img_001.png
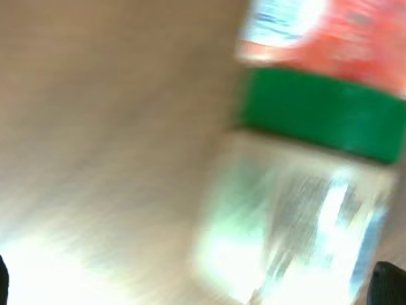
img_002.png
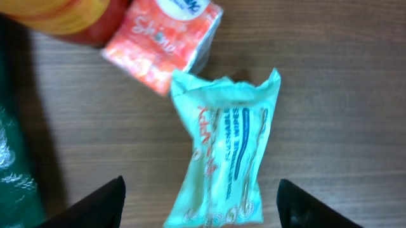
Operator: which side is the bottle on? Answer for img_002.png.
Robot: left
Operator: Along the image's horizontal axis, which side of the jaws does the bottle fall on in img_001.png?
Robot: right
